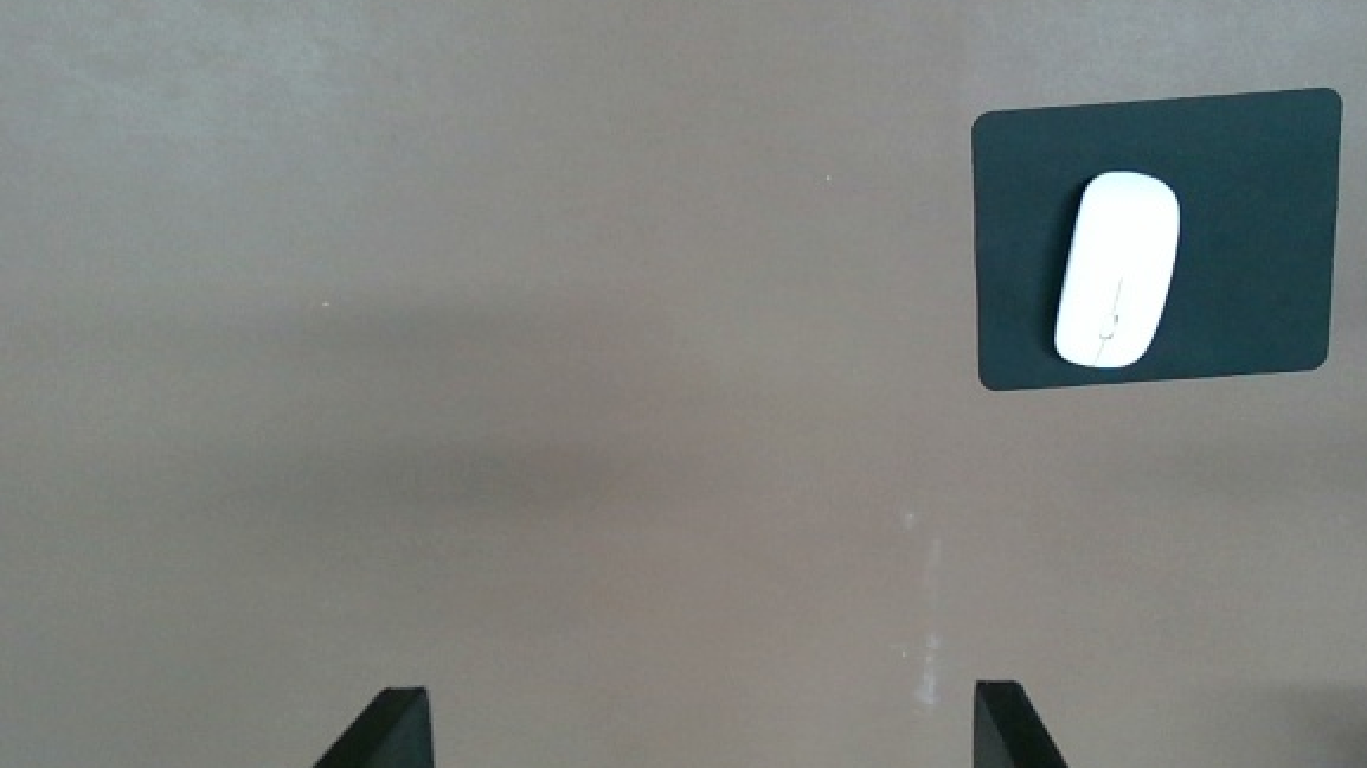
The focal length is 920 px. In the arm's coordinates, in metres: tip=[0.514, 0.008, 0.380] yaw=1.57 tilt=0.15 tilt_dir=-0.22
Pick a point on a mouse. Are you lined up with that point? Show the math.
Mouse: pixel (1117, 269)
Where the gripper would land: (769, 306)
Gap right in the image: about 0.196 m
Gap up in the image: about 0.023 m
Image right, in the arm's axes = (cos(yaw), sin(yaw)) = (cos(1.57), sin(1.57)) = (0.001, 1.000)
Image up, in the arm's axes = (-sin(yaw), cos(yaw)) = (-1.000, 0.001)
Move = gap right * image right + gap up * image up = 0.196 * (0.001, 1.000) + 0.023 * (-1.000, 0.001) = (-0.023, 0.196) m
Goal = tip + move = (0.514, 0.008) + (-0.023, 0.196) = (0.491, 0.204) m
Distance to move = sqrt((-0.023)^2 + 0.196^2) = 0.197 m
Lined up (within 0.02 m)? 0.197 >= 0.02, so no
